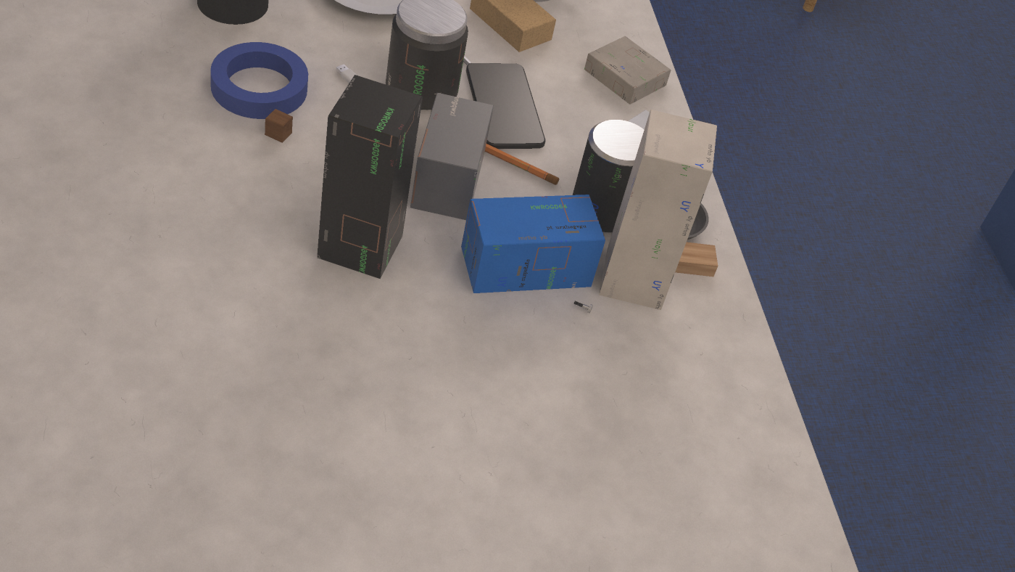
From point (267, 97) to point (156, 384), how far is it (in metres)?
0.410

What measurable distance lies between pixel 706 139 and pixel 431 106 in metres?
0.399

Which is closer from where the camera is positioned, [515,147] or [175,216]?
[175,216]

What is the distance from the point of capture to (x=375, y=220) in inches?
51.38

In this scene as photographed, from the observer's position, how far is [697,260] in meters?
1.434

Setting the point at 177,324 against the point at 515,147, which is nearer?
the point at 177,324

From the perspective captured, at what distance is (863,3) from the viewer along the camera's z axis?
3467mm

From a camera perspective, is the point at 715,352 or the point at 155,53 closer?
the point at 715,352

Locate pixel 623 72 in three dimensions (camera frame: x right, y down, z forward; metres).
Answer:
(0.146, -0.267, 1.629)

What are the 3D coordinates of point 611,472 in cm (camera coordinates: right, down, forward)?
(9.9, 17.8, 124.4)

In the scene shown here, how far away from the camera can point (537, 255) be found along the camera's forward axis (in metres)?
1.347

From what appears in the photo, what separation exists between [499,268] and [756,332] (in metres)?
0.288

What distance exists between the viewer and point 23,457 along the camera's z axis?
115.2 centimetres

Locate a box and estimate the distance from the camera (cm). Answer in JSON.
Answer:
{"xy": [531, 243], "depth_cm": 133.1}

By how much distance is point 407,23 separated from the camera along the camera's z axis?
1.483 m

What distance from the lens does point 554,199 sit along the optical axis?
138.1 centimetres

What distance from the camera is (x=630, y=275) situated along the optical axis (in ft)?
4.491

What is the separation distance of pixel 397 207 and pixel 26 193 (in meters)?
0.395
